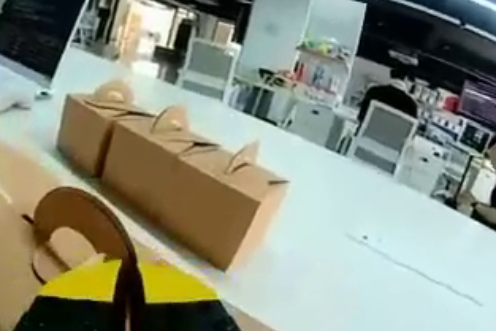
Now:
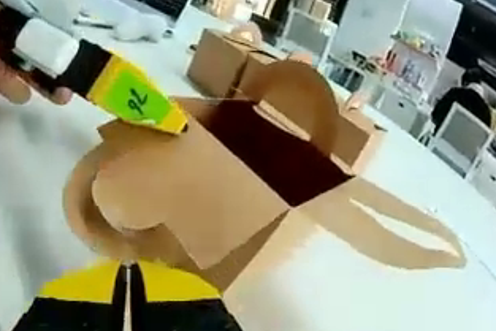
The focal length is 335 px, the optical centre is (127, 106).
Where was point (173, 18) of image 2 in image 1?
[48, 77]
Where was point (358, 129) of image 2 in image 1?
[246, 197]
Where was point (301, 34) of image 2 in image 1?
[204, 60]
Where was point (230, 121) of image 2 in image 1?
moved
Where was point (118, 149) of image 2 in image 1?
moved
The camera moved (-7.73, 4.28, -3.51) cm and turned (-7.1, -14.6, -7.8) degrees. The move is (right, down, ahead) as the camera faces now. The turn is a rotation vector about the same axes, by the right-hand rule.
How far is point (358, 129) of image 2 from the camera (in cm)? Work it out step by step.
Match in image 1: (246, 197)
Lens distortion: too large to triangulate
Depth by eye ≈ 28.5 cm
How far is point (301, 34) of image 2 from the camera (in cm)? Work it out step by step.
Match in image 1: (204, 60)
Lens distortion: too large to triangulate
Depth by eye ≈ 255.5 cm
